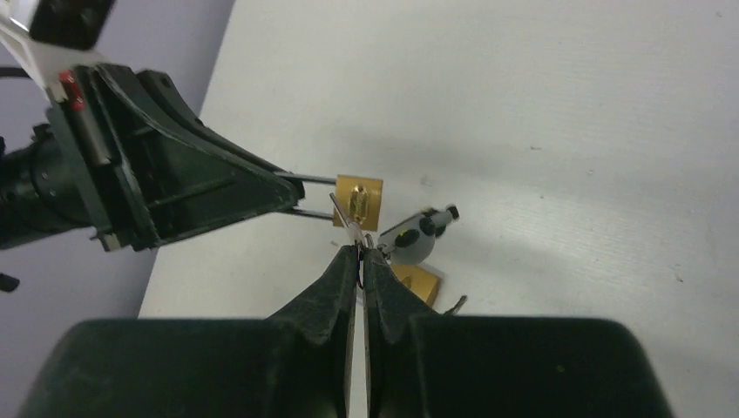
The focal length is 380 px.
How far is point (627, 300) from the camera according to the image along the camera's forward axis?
263mm

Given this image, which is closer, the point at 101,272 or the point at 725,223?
the point at 725,223

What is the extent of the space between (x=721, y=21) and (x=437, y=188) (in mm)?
234

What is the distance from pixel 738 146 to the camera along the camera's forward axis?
0.242 metres

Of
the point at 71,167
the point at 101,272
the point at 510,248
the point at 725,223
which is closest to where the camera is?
the point at 71,167

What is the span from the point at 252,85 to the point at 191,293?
0.337 m

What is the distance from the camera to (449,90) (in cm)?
37.6

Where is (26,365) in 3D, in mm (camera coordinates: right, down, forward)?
(-560, 258, 616)

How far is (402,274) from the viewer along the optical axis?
0.353 m

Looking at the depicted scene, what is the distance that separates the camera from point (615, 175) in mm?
280

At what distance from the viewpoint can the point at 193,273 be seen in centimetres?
59.5

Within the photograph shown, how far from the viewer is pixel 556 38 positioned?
0.322m

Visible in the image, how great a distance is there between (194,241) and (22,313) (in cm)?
29.1

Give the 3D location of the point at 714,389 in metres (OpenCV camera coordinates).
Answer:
(0.214, 0.112, 0.231)

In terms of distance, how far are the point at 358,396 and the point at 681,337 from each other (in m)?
0.274

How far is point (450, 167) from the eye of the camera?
1.187 feet

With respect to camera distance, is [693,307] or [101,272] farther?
[101,272]

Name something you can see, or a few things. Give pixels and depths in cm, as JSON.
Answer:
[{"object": "small brass padlock", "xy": [357, 200], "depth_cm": 21.0}]
